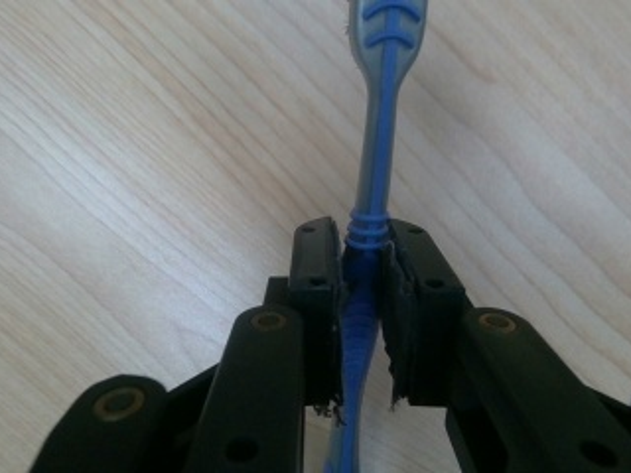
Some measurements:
1. Given the surface at (56, 69) and the blue toothbrush seen at (377, 148), return the one closer to the camera.
the blue toothbrush seen at (377, 148)
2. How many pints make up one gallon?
Eight pints
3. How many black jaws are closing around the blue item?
There are two black jaws.
4. Measure how far the blue toothbrush seen at (377, 148) and the surface at (71, 290) are from each other. No need to be exact.
11 centimetres
5. what depth is the surface at (229, 221) at
No need to be exact.
14 centimetres
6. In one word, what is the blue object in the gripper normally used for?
Brushing
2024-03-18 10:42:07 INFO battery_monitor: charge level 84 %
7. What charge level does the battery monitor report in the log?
The log reports a charge level of 84 %.
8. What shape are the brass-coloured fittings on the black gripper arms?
They are round.
